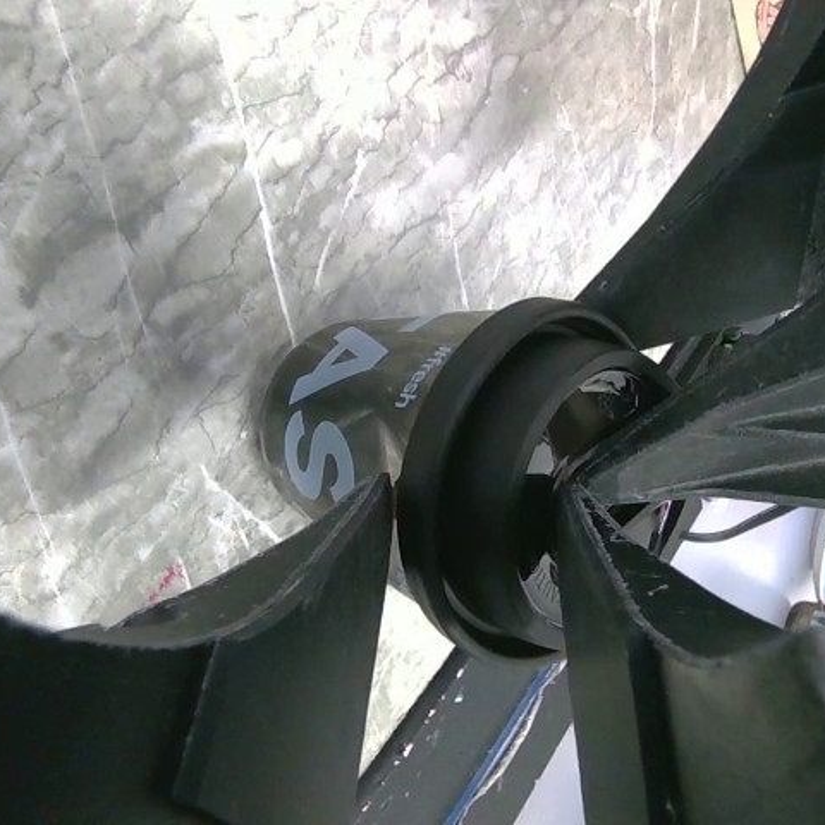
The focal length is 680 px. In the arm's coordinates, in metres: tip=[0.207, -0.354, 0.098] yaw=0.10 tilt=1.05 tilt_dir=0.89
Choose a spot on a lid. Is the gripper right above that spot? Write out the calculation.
Lid: pixel (452, 516)
Spot straight below the gripper: (474, 496)
Offset right in the image ≈ -0.013 m
Offset up in the image ≈ 0.001 m
Image right, in the arm's axes = (cos(yaw), sin(yaw)) = (cos(0.10), sin(0.10)) = (0.995, 0.100)
Image up, in the arm's axes = (-sin(yaw), cos(yaw)) = (-0.100, 0.995)
Move = offset right * image right + offset up * image up = -0.013 * (0.995, 0.100) + 0.001 * (-0.100, 0.995) = (-0.013, 0.000) m
Target = tip + move = (0.207, -0.354) + (-0.013, 0.000) = (0.194, -0.354) m
Distance to move = sqrt((-0.013)^2 + 0.000^2) = 0.013 m
Lined up (within 0.02 m)? 0.013 < 0.02, so yes
